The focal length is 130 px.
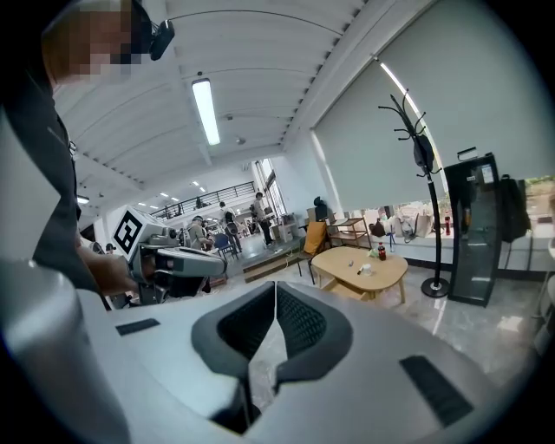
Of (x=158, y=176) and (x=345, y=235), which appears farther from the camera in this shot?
(x=158, y=176)

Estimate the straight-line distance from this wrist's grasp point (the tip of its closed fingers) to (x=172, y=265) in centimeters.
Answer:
15.2

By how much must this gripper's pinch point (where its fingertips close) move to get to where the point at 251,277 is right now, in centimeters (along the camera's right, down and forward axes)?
(-51.7, 108.8, 231.7)

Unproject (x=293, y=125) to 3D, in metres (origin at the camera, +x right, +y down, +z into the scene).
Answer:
(0.340, -2.026, 2.472)

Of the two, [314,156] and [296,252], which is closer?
[314,156]

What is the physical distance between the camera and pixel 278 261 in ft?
9.283

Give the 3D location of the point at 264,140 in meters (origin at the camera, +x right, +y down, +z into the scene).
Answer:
(-0.319, -1.944, 2.974)

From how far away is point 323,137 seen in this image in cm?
224.2

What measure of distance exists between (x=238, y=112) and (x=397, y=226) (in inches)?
112.27

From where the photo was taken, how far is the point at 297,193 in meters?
3.524

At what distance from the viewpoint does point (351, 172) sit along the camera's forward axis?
1936mm

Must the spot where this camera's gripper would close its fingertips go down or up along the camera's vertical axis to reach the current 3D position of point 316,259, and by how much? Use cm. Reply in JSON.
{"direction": "down", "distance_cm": 42.4}

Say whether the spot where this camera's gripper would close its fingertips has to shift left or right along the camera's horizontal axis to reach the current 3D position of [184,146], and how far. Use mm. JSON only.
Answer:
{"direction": "left", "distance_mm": 1778}

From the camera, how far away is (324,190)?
243.5 cm

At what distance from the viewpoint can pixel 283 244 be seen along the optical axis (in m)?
3.639

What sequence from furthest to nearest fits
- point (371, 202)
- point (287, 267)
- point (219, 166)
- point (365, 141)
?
point (219, 166) > point (287, 267) > point (371, 202) > point (365, 141)

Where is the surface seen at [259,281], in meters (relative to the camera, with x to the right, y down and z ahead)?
(-0.341, 1.182, 2.332)

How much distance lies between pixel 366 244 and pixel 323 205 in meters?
1.060

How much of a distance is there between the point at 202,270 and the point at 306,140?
2904 millimetres

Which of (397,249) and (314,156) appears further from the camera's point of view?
(314,156)

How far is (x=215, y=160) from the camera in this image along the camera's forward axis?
283.8 centimetres

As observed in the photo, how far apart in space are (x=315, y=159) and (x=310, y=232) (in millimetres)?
1454

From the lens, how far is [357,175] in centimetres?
185.2

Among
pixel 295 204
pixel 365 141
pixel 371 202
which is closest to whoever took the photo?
pixel 365 141

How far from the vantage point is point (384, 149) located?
4.209 feet

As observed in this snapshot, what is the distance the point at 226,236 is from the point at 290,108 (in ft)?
10.924

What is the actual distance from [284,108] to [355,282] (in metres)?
2.813
